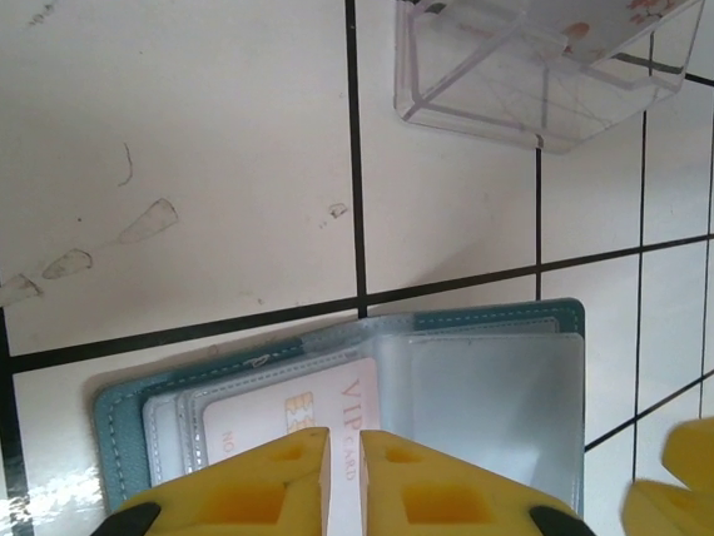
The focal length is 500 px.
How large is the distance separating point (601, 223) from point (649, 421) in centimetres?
14.0

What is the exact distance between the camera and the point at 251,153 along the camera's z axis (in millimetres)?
136

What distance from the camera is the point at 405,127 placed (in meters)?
0.170

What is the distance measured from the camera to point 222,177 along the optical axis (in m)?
0.132

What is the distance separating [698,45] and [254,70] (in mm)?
306

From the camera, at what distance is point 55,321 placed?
11.0 centimetres

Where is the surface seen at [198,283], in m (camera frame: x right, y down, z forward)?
(-0.042, 0.004, 0.130)

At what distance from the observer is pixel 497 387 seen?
15.8 centimetres

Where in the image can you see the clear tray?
(529, 114)

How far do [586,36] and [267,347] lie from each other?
166 millimetres

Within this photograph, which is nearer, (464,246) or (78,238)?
(78,238)

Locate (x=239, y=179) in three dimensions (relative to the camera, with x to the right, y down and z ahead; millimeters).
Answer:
(-32, -24, 135)

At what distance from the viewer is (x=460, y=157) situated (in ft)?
0.616

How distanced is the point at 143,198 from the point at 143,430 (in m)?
0.057

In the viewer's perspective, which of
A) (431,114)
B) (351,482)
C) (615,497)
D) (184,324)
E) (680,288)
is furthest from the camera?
(680,288)

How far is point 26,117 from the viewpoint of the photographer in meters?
0.104

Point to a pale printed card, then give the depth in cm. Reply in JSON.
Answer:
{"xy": [634, 1], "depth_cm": 17.5}

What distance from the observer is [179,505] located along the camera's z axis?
6.2 cm

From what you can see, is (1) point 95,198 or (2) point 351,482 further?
(2) point 351,482
